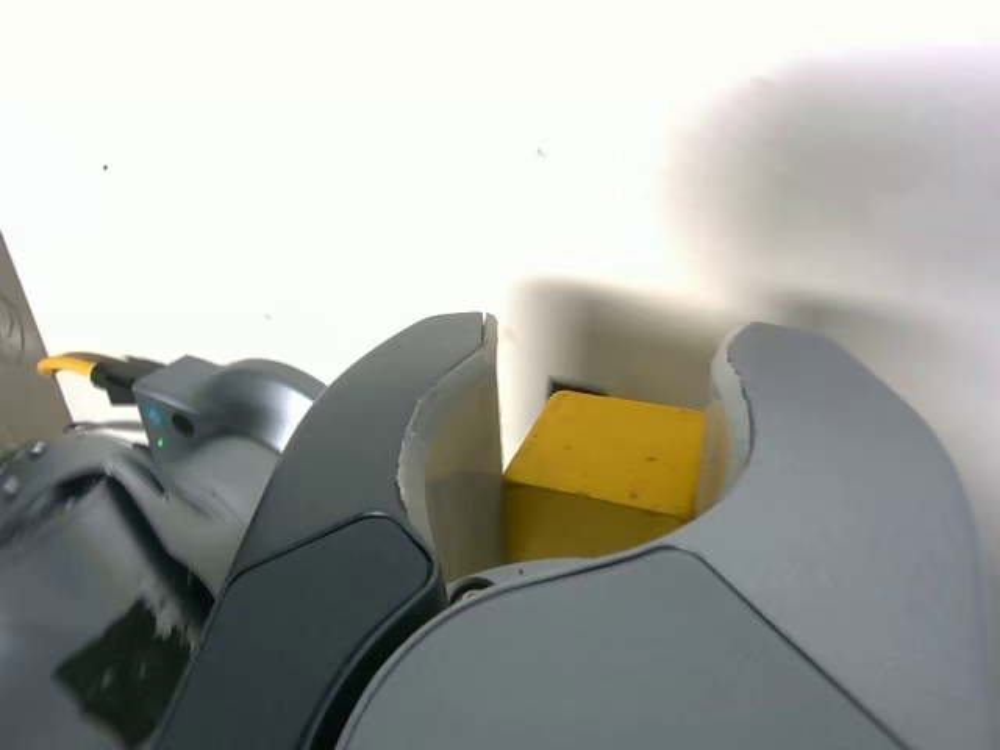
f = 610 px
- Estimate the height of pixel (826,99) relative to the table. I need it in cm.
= 0.0
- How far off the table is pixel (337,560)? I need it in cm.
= 13.0
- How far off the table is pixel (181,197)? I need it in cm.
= 0.0
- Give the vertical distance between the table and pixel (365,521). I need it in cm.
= 12.4
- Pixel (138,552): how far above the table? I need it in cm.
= 8.6
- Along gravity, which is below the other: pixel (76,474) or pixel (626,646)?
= pixel (76,474)
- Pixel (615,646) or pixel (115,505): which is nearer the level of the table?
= pixel (115,505)
